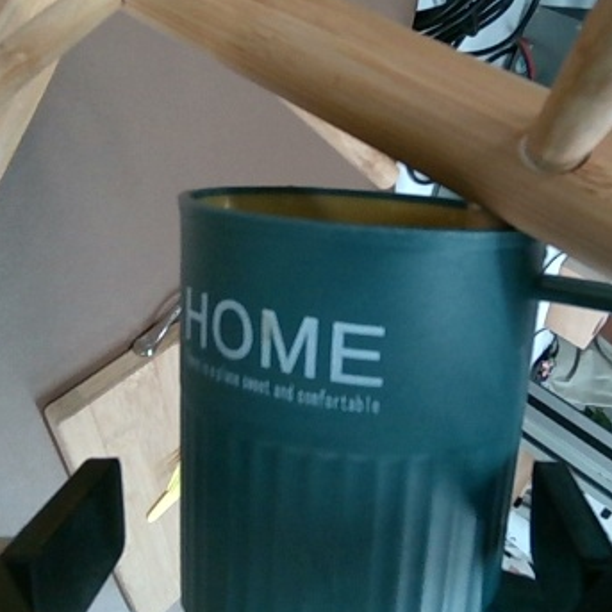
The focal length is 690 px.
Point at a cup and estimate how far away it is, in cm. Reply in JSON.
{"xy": [357, 325], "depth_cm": 11.9}
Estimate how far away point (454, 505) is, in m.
0.13
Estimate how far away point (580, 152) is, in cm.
10.1
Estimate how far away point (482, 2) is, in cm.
47.7
